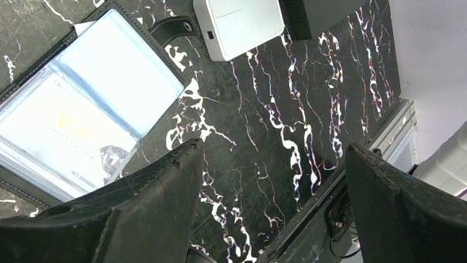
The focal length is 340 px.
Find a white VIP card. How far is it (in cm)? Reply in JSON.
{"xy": [58, 129], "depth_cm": 24.9}
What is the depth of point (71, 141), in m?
0.26
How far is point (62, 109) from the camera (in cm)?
25.1
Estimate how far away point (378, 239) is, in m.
0.10
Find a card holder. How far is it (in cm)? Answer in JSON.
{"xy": [63, 81], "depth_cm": 25.1}
